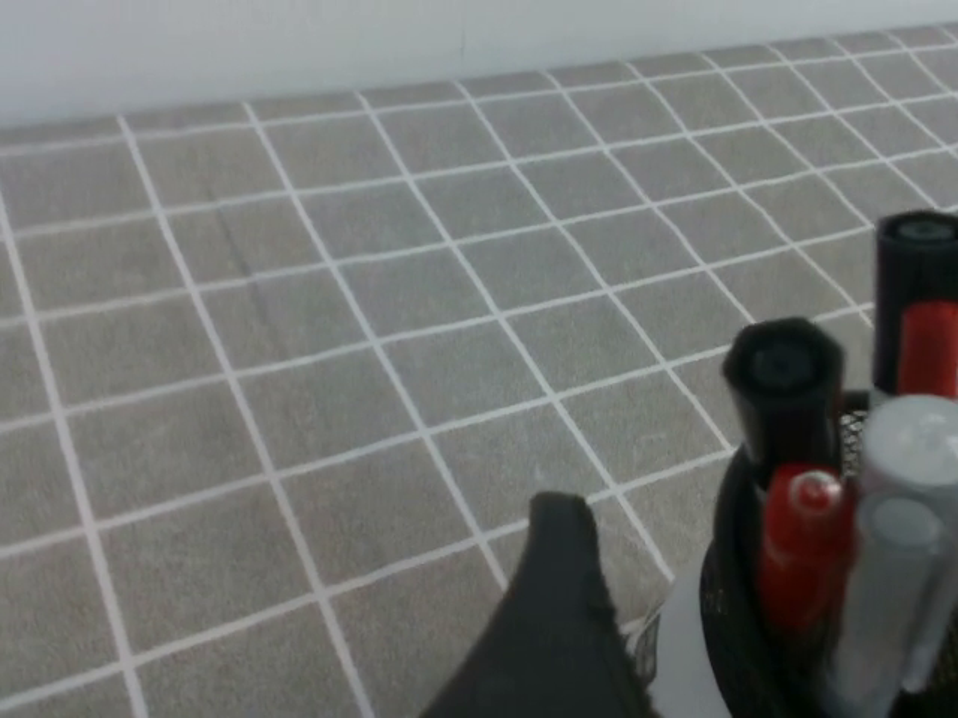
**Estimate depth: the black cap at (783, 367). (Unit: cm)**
The black cap at (783, 367) sits about 13.1 cm away.

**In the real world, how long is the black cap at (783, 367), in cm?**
It's about 2.1 cm long.

